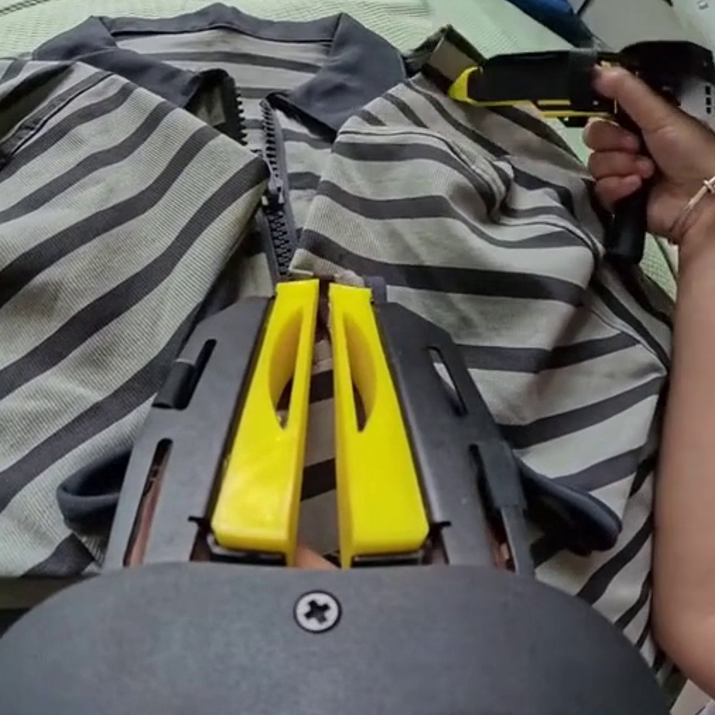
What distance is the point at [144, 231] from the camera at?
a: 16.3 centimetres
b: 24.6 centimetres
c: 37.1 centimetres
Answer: a
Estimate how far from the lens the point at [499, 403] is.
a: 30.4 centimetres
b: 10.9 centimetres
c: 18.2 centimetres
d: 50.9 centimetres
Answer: c
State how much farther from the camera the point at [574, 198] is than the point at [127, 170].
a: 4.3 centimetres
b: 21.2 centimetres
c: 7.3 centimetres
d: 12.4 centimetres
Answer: c
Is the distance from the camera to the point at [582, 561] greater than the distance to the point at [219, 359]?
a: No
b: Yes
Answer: b
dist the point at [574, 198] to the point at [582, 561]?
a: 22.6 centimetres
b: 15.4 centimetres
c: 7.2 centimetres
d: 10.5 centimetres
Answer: a
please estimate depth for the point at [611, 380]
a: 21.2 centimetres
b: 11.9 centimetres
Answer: a
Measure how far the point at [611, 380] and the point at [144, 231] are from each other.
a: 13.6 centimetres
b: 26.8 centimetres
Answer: b
